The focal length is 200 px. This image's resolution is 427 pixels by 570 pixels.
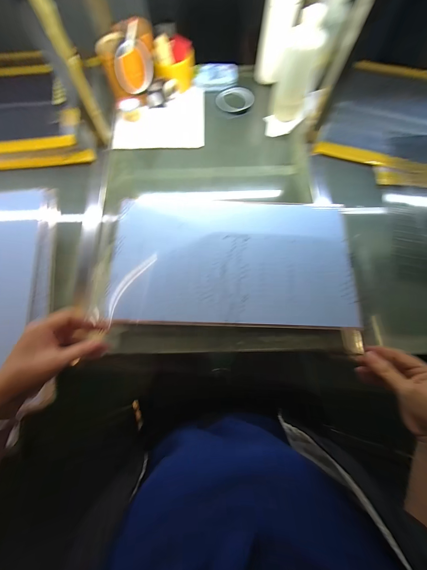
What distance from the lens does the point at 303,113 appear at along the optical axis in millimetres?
509

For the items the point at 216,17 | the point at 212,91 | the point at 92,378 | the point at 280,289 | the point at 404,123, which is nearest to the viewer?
the point at 280,289

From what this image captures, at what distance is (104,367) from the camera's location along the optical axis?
0.503 meters

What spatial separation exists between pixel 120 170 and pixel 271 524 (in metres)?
0.632

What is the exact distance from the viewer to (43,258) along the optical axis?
15.78 inches

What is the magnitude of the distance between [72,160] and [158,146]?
0.201m

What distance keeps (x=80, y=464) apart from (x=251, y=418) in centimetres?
40.1

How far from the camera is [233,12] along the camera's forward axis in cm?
105.5

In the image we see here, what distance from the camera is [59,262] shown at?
15.91 inches

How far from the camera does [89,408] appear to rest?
468 mm

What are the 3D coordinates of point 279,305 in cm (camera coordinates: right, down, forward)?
(12.5, 3.9, 38.4)

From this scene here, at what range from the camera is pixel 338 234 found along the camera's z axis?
0.415 metres

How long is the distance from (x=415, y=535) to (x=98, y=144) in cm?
91.4

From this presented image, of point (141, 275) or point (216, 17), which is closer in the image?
point (141, 275)

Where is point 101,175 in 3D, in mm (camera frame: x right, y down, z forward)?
(-257, -252, 466)

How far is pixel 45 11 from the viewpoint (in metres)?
0.296

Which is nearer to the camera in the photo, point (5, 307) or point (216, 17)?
point (5, 307)

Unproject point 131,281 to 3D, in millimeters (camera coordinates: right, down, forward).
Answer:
(-139, -6, 345)

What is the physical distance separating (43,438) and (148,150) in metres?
0.649

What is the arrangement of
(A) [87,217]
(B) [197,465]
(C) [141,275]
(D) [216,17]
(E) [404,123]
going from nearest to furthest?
(B) [197,465] < (C) [141,275] < (A) [87,217] < (E) [404,123] < (D) [216,17]

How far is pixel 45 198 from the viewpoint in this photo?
439 millimetres

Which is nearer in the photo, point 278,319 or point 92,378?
point 278,319

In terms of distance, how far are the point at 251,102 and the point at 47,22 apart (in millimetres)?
430
